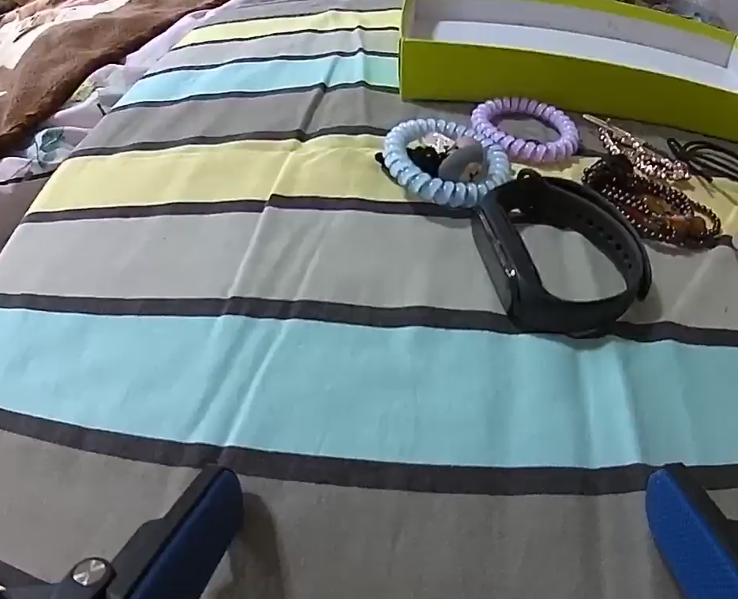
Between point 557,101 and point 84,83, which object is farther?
point 84,83

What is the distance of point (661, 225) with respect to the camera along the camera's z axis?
0.537 feet

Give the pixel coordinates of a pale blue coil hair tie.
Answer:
(445, 163)

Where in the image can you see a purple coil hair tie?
(524, 127)

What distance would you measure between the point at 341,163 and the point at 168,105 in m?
0.142

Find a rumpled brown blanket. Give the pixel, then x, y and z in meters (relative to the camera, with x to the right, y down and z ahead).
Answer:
[95,37], at (-0.401, -0.369, 0.535)

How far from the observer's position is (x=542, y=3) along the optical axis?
1.003 ft

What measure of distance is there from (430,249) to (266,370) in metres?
0.071

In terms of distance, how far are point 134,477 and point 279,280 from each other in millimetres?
80

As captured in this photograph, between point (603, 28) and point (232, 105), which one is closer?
point (232, 105)

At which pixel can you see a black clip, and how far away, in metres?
[710,155], 0.207 metres

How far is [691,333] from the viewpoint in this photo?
139 millimetres

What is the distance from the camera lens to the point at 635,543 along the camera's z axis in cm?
9.9

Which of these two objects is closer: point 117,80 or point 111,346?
point 111,346

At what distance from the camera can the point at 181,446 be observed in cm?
12.8

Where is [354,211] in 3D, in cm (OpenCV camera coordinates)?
(-0.6, -3.3, 18.5)

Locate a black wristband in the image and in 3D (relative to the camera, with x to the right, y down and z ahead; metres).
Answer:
(565,253), at (0.070, -0.017, 0.165)

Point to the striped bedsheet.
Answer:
[309, 353]

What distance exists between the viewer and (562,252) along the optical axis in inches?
6.51

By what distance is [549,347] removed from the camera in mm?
140

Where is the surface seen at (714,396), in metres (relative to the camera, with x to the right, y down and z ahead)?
(0.108, 0.030, 0.123)

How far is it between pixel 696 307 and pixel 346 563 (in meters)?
0.145

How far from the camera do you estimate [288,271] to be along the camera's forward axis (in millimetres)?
167
